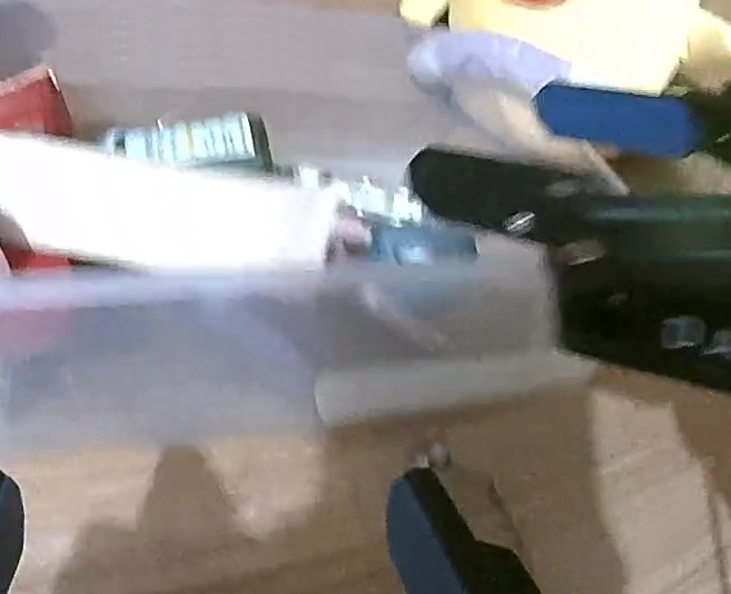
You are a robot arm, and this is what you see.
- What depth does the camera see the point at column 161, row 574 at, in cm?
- 16.3 cm
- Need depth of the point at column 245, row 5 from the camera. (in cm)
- 25.2 cm
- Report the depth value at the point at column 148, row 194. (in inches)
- 6.9 in
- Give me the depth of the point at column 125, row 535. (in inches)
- 6.6 in
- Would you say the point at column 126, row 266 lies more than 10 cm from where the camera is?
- yes
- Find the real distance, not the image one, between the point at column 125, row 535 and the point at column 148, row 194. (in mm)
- 93 mm
